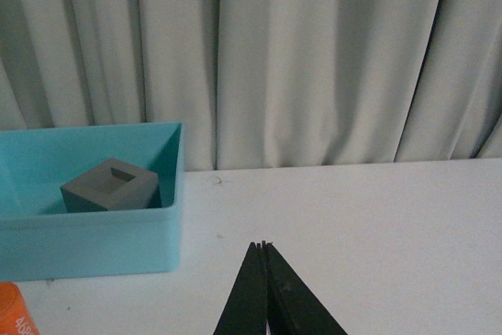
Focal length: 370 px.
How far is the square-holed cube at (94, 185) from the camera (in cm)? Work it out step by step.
Physical size ~ 12.2 cm
Edges: (60, 187), (158, 182)
Size in pixels = sqrt((158 - 60)**2 + (187 - 182)**2) = 98 px
Depth = focal length * physical size / size in pixels = 370 * 12.2 / 98 = 46.1 cm
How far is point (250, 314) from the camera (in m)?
0.071
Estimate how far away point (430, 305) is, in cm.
39.4
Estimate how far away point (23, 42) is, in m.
0.531
